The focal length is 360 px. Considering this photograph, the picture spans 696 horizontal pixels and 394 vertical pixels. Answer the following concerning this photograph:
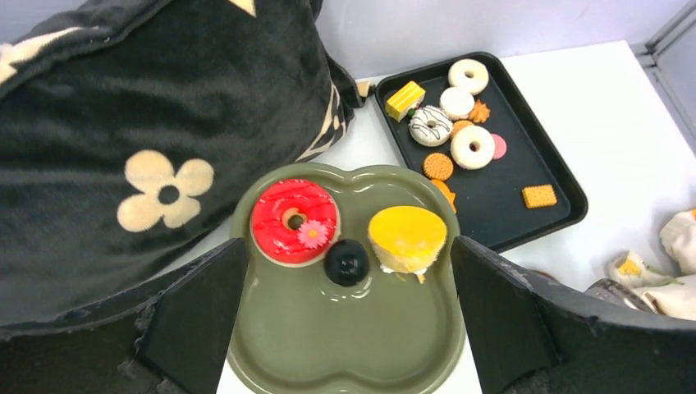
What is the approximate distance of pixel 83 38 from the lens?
289mm

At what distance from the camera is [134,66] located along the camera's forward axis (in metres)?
0.306

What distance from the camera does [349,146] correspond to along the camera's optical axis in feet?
1.943

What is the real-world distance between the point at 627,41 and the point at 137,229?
0.887 metres

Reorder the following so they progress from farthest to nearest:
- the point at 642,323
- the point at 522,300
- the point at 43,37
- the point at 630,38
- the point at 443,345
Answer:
1. the point at 630,38
2. the point at 43,37
3. the point at 443,345
4. the point at 522,300
5. the point at 642,323

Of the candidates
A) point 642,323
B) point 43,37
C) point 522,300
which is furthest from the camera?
point 43,37

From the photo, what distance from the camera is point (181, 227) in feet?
1.353

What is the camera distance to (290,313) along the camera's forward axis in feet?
0.868

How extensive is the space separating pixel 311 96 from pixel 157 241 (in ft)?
0.800

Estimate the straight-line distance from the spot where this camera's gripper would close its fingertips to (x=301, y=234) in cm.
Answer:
11.5

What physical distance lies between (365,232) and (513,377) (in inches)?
7.62

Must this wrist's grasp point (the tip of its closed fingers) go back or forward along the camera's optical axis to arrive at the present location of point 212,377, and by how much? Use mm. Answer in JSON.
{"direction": "back", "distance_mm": 40}

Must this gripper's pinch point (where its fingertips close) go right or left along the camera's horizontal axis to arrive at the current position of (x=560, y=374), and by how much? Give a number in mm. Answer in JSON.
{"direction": "right", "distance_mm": 44}

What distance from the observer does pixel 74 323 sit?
0.209 feet

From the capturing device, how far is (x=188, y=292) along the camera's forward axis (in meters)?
0.094

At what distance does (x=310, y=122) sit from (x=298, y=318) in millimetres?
265

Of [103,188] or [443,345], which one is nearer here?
[443,345]

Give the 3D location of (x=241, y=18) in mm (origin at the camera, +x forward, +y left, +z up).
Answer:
(332, 105, 169)

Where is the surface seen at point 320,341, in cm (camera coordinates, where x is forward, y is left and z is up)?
(25.9, 2.4, -10.5)

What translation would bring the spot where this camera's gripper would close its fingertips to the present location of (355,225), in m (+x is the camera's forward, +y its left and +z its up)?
(0.136, -0.004, -0.003)

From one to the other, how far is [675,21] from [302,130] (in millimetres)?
729

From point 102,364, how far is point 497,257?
0.344 feet

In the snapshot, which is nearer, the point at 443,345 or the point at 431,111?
the point at 443,345

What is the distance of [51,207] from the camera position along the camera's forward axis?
1.006ft

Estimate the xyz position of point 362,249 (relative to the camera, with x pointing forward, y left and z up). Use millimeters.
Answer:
(241, -6, -35)

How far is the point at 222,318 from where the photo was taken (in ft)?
0.389

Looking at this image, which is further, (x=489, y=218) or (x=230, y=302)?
(x=489, y=218)
